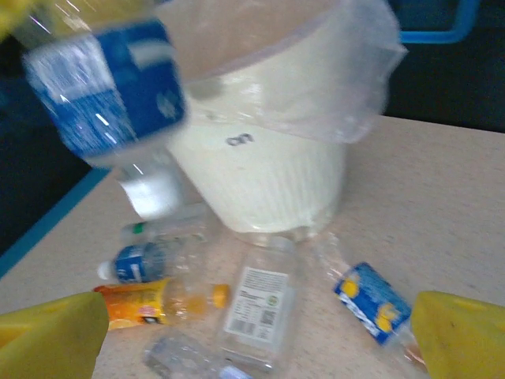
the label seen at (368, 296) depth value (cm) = 33.8
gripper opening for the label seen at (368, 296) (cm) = 5.2
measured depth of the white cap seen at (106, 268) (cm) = 47.4
